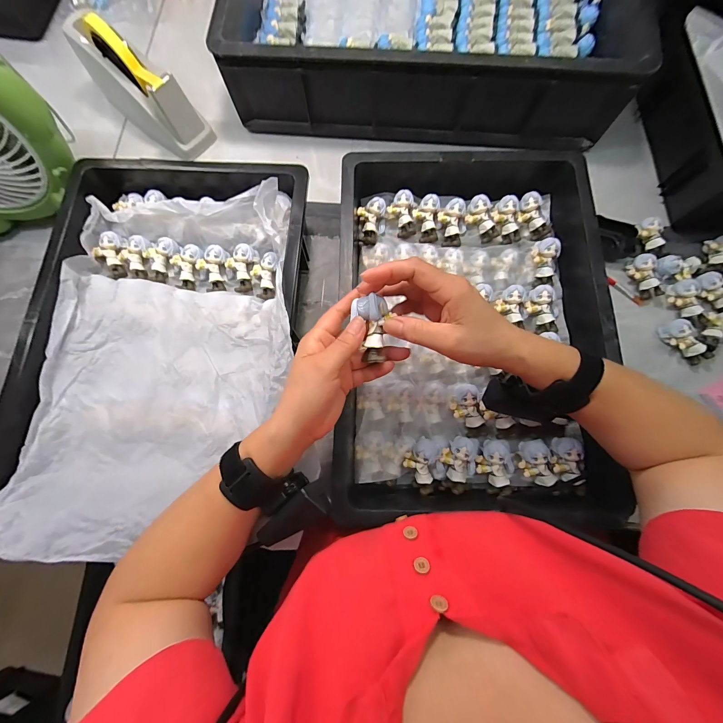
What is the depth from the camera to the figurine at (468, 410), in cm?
36.6
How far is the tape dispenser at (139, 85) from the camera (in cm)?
47.3
